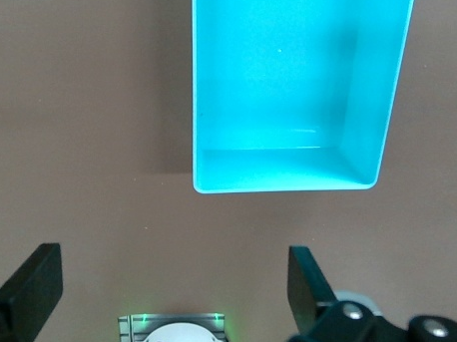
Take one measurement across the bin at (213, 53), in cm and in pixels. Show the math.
Real size ≈ 26.0 cm
Opposite edges: (193, 54), (402, 54)
Size in pixels = 402 - 193 = 209 px
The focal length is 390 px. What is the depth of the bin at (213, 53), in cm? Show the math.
Depth = focal length × real size / size in pixels = 390 × 26.0 / 209 = 48.5 cm
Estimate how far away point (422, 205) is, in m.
0.644
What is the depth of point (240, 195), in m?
0.618
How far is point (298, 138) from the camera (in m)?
0.586
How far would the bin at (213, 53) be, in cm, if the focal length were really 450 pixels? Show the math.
Depth = focal length × real size / size in pixels = 450 × 26.0 / 209 = 56.0 cm
